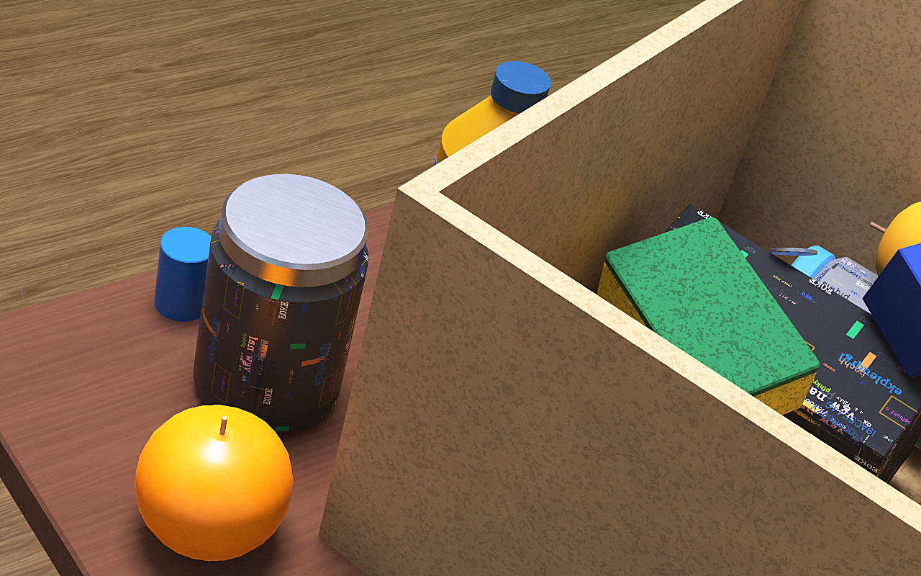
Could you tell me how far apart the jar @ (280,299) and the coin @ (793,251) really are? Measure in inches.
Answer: 11 in
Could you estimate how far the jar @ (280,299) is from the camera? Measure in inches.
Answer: 30 in
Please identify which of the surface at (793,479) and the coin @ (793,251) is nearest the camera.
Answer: the surface at (793,479)
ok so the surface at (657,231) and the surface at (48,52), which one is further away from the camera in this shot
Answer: the surface at (48,52)
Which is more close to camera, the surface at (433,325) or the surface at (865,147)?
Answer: the surface at (433,325)
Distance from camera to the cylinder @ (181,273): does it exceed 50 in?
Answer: no
